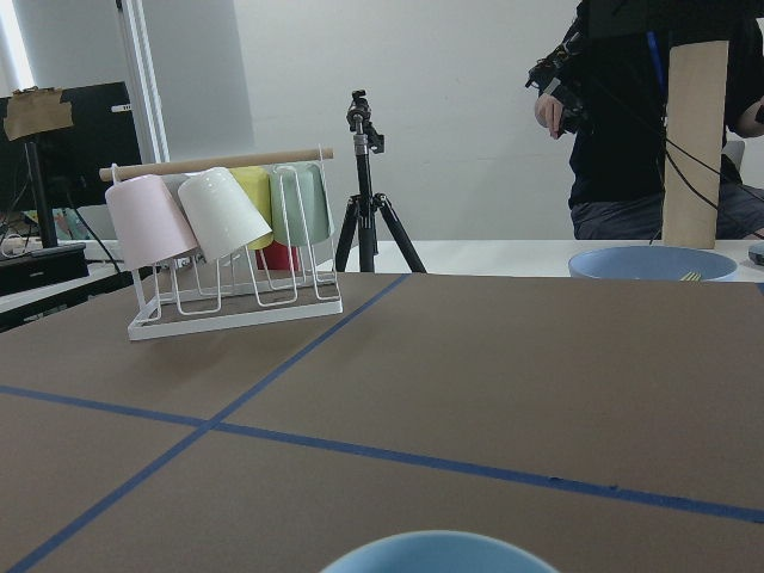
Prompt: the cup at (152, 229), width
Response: about 2.6 inches

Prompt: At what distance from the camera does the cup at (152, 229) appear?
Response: about 21.6 inches

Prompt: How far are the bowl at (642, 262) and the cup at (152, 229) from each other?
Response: about 25.3 inches

